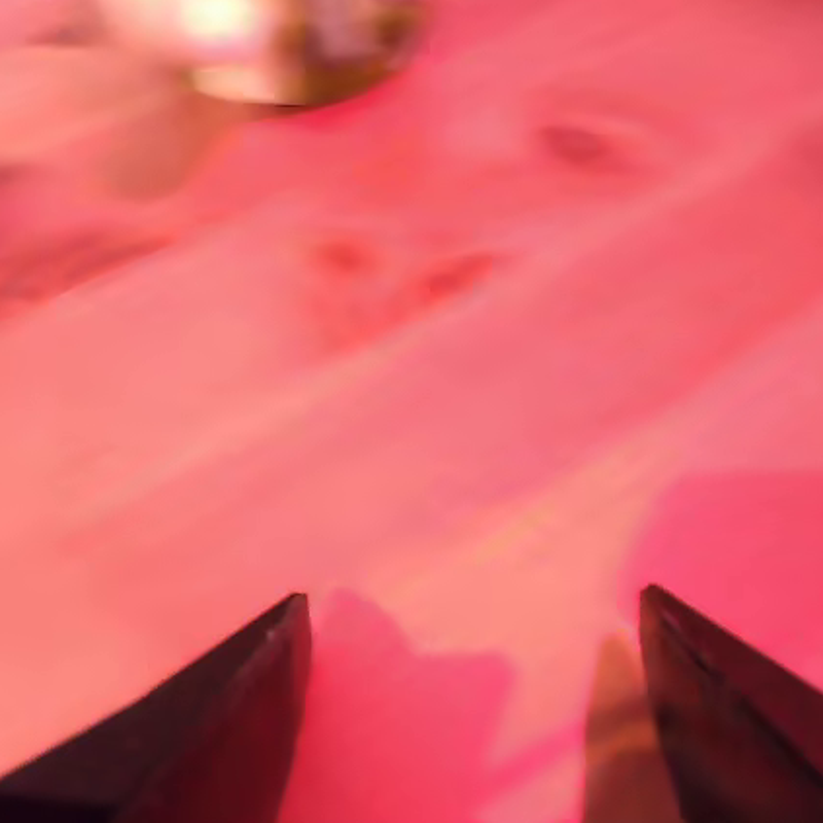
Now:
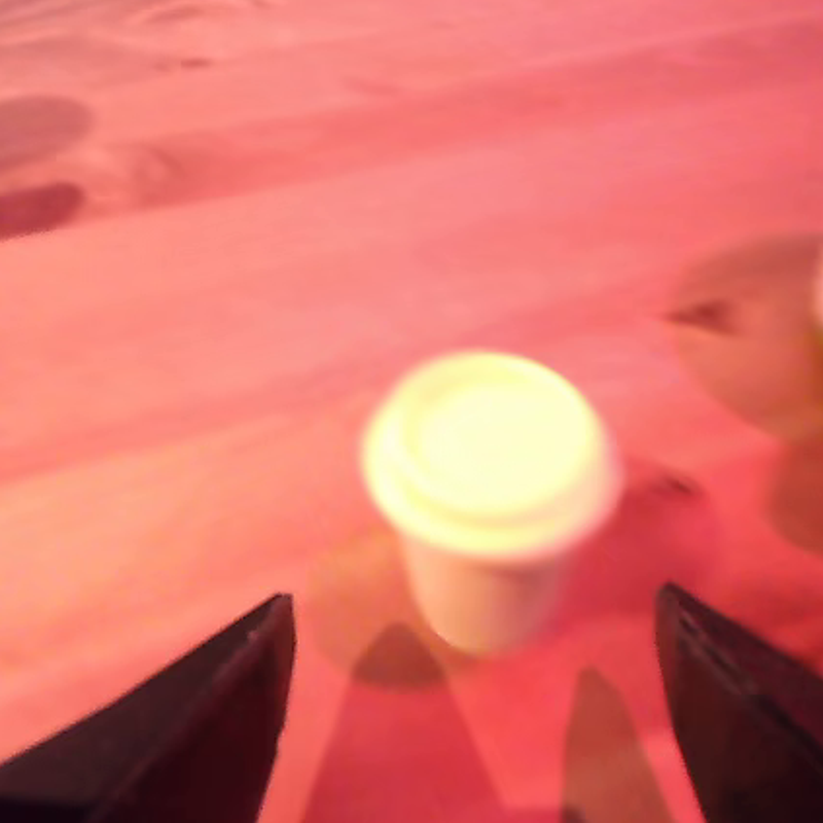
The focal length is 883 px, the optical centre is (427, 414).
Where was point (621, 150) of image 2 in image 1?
out of view
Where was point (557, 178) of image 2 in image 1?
out of view
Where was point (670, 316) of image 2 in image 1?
[38, 37]
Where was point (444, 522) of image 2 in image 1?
out of view
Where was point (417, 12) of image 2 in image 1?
out of view
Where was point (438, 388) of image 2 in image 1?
out of view
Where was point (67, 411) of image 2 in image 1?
out of view
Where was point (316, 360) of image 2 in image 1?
out of view
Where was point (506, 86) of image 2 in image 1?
out of view
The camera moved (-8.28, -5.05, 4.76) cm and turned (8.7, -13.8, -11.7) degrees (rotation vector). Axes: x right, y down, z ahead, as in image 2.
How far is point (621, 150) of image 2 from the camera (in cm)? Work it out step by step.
Match in image 1: out of view, so can't triangulate
Depth by eye ≈ 27.2 cm
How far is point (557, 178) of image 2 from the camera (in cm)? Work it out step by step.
Match in image 1: out of view, so can't triangulate
Depth by eye ≈ 26.2 cm
